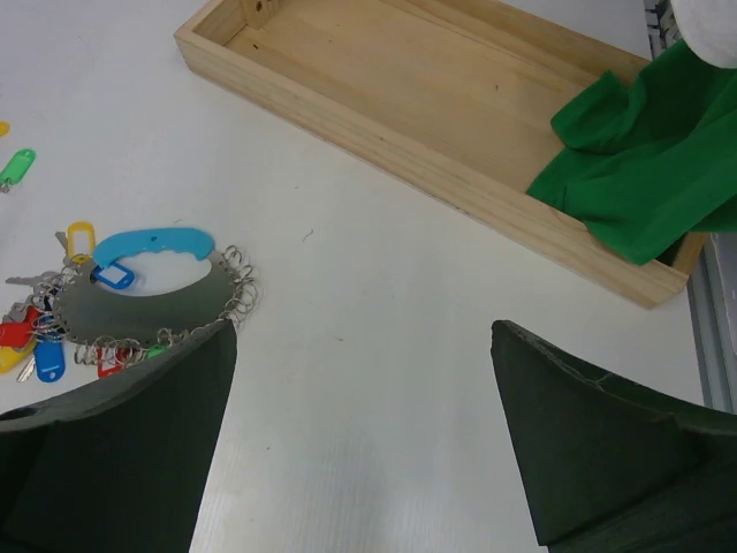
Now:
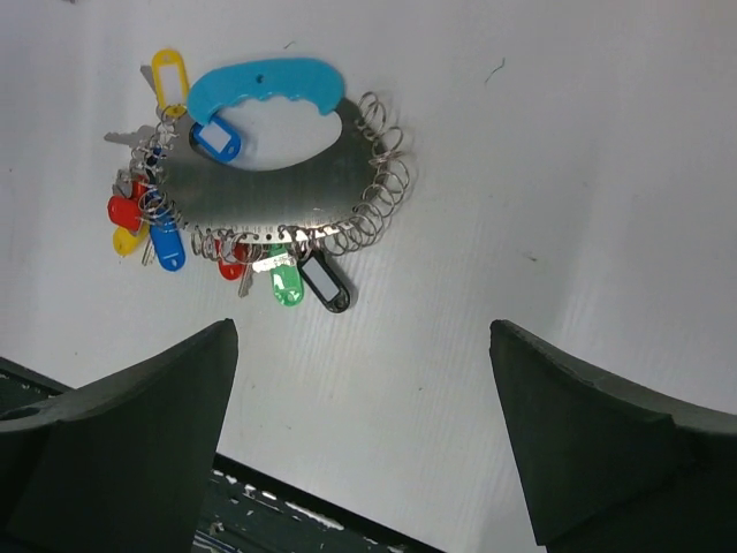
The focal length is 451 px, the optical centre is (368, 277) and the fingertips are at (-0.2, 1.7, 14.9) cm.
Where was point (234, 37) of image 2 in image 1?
[137, 215]
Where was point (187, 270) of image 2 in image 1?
[64, 379]
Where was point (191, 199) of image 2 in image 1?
[83, 318]
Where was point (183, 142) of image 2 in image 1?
[84, 279]
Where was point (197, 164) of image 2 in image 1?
[93, 293]
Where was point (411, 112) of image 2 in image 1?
[258, 257]
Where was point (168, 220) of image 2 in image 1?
[56, 336]
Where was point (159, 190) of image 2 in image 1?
[53, 314]
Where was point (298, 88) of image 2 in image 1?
[182, 244]
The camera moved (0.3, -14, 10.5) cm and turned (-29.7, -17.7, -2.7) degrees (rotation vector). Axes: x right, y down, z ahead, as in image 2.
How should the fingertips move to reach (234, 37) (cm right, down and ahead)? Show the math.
Same point in image 1: (137, 215)
Lens distortion: small
With the camera's turn undone = (137, 215) rotated by (29.7, 17.7, 2.7) degrees = (272, -55)
Shift in y = -55 - 37 = -92 px
Pixels from centre = -55 - 277 = -332 px
Depth = (focal length * move down - pixels from centre * move ahead) / shift = (451 * (-14) - (-332) * 10.5) / (-92) = (-6314 - (-3486)) / (-92) = -2828 / (-92) = 30.7 cm
Right of the camera ~ -9.2 cm
Down from the camera ~ -16.6 cm
Offset = (right, down, depth) - fingertips = (-9.2, -16.6, 30.7) - (-0.2, 1.7, 14.9) = (-9.0, -18.3, 15.8) cm
Between the fingers? no
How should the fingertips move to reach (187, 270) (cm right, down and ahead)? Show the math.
Same point in image 1: (64, 379)
Lens distortion: small
With the camera's turn undone = (64, 379) rotated by (29.7, 17.7, 2.7) degrees = (235, 130)
Shift in y = 130 - 270 = -140 px
Pixels from centre = 130 - 277 = -147 px
Depth = (focal length * move down - pixels from centre * move ahead) / shift = (451 * (-14) - (-147) * 10.5) / (-140) = (-6314 - (-1543.5)) / (-140) = -4770.5 / (-140) = 34.1 cm
Right of the camera = (x - centre x) * depth / focal length = (187 - 368) * 34.1 / 451 = -13.7 cm
Down from the camera = (y - centre y) * depth / focal length = (270 - 277) * 34.1 / 451 = -0.5 cm
Offset = (right, down, depth) - fingertips = (-13.7, -0.5, 34.1) - (-0.2, 1.7, 14.9) = (-13.5, -2.2, 19.2) cm
Between the fingers? no
